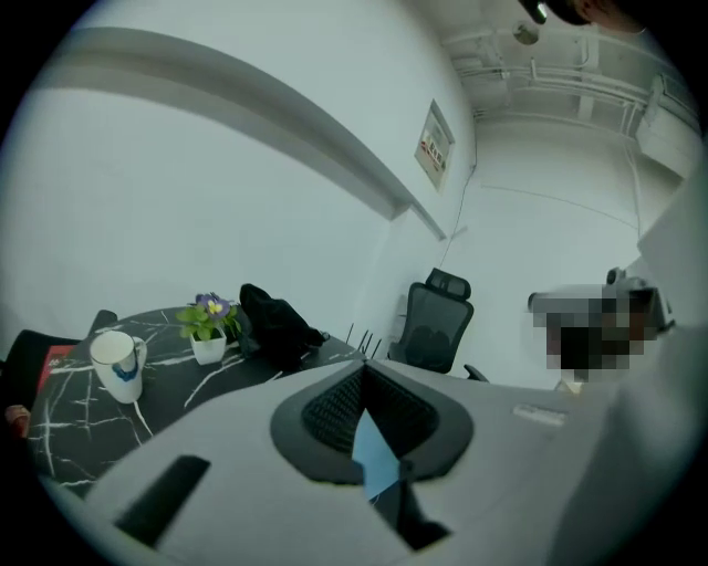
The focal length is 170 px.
Q: Distance of the point at (339, 346) from camera < 27 inches?
A: yes
Q: From the camera, how far is the point at (490, 217) in inches? Digits only.
A: 46.4
Q: The point at (448, 203) to the point at (288, 184), how far in inches? Digits only.
A: 48.8
Q: From where this photo was taken, how far away is the point at (401, 188) in inches? Digits only.
A: 33.1
